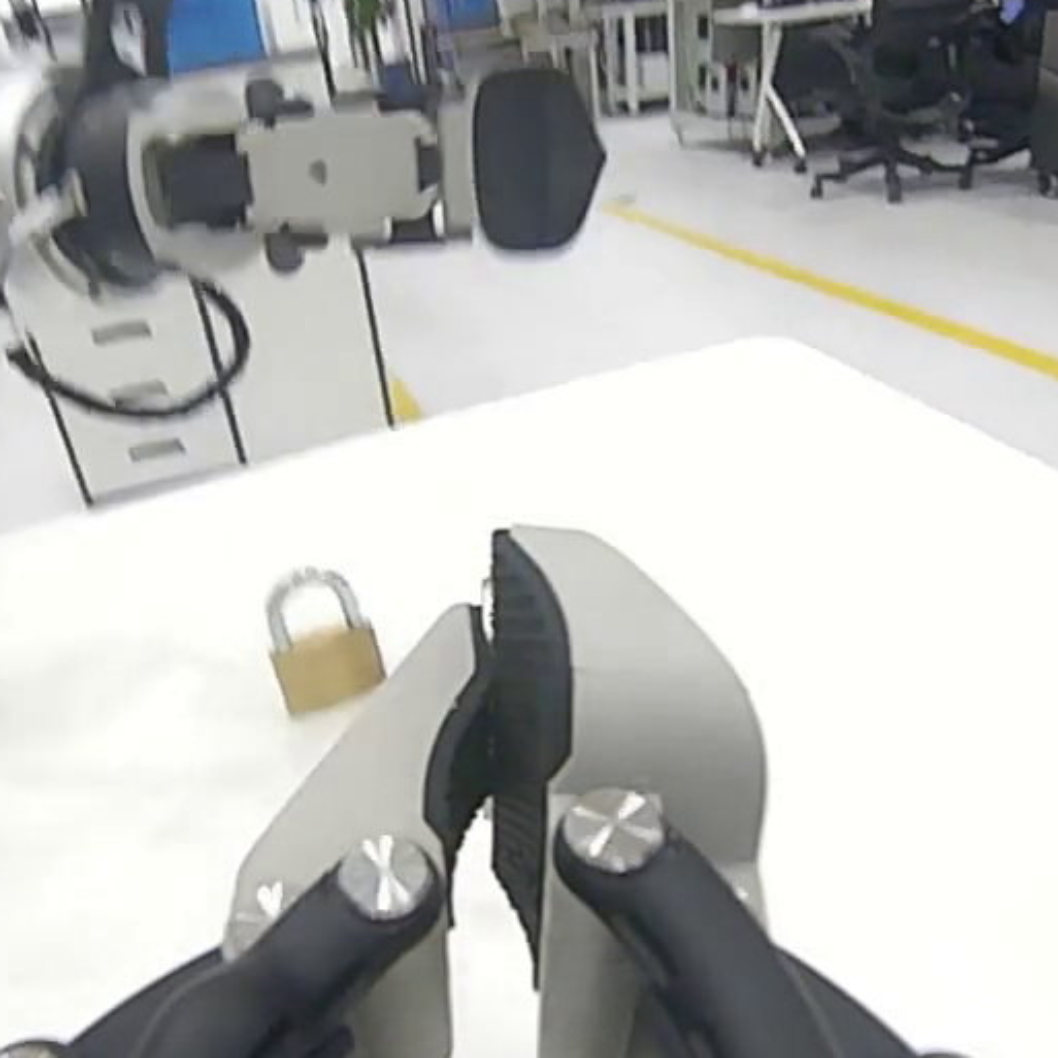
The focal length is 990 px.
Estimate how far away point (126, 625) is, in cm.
52.3
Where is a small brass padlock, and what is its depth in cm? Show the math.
Position in the image: (320, 642)
Edge pixels: (269, 655), (371, 621)
Size in pixels = sqrt((371 - 269)^2 + (655 - 621)^2) = 108 px
Real size ≈ 4.5 cm
Distance = focal length * real size / size in pixels = 990 * 4.5 / 108 = 41.2 cm
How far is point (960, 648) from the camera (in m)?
0.39
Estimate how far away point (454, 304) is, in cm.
365.8
